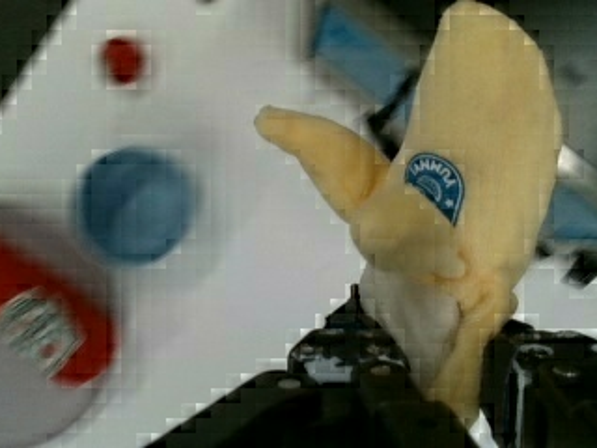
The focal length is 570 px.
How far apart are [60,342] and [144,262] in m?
0.100

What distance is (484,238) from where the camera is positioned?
0.155 m

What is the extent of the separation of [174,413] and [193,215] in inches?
7.41

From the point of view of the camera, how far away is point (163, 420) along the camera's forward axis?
54.9 cm

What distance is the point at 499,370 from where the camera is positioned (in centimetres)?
14.1

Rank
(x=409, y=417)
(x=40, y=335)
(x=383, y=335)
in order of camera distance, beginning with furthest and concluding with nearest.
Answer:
(x=40, y=335) > (x=383, y=335) > (x=409, y=417)

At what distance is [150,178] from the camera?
548mm

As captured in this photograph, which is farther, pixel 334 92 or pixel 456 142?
pixel 334 92

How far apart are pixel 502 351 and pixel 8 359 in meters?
0.515

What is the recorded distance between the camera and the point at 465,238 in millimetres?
155

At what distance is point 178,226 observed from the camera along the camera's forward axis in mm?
549

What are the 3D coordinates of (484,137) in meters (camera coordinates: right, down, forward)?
(0.051, -0.024, 0.159)

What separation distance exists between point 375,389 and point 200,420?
0.105 ft

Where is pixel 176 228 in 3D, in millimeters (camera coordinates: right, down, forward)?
(-116, 5, 549)

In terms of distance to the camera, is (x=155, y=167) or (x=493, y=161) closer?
(x=493, y=161)

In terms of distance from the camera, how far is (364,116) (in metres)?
0.553

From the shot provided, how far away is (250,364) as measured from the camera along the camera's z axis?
0.549 m

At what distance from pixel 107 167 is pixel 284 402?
1.583 ft

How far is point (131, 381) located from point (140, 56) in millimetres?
310

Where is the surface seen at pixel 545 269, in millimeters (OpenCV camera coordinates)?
(244, 45, 568)

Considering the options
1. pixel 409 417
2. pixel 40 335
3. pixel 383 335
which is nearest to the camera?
pixel 409 417

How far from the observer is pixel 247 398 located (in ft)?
0.339

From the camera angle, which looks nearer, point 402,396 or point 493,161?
point 402,396
